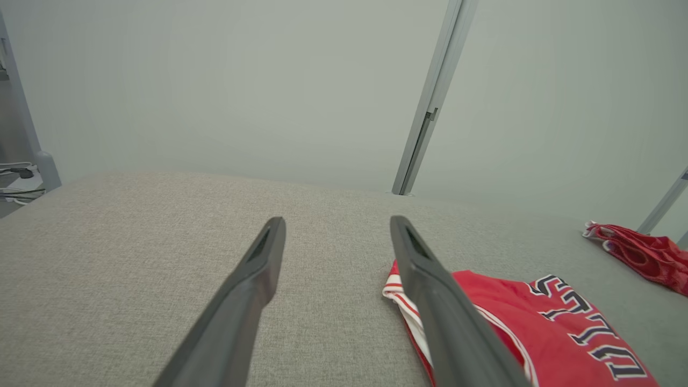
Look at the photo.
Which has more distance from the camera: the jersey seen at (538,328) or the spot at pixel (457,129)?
the spot at pixel (457,129)

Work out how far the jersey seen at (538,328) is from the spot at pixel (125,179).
Looks like 54.0 cm.

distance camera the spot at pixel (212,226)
About 30.9 cm.

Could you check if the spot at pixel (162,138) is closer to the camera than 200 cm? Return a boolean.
true

